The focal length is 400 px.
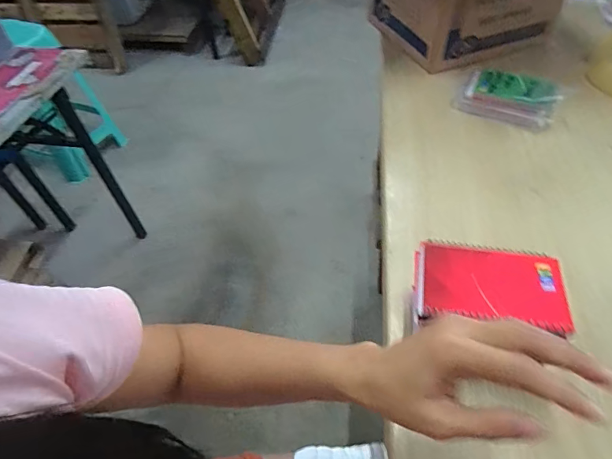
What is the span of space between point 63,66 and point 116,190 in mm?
584

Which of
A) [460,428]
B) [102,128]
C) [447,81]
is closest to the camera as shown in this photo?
[460,428]

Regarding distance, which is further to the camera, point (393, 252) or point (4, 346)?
point (393, 252)

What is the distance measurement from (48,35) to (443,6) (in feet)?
6.051

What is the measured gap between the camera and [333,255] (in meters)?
1.703

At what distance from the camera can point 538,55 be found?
0.917 m

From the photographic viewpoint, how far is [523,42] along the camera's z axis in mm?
896

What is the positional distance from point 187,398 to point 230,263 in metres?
1.324

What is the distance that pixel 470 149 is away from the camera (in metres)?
0.681

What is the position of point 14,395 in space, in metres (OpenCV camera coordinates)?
(-0.136, 0.077, 0.191)

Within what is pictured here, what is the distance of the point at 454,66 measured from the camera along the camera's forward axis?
844mm

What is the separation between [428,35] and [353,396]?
2.493 ft

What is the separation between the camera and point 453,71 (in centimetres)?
84.2

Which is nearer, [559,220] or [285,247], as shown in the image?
[559,220]

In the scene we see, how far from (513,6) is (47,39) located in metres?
1.927

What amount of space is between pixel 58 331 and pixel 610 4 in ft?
4.261

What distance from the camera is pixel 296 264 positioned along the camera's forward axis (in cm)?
172.2

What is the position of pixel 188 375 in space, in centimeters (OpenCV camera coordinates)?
(-10.2, 12.7, 35.0)

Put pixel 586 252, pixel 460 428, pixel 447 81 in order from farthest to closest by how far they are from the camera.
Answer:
pixel 447 81 > pixel 586 252 > pixel 460 428

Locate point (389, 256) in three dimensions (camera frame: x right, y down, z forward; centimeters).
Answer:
(11.5, 3.7, 54.8)

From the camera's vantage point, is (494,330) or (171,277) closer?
(494,330)

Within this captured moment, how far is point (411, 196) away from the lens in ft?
2.008

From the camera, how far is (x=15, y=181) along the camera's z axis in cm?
195.5
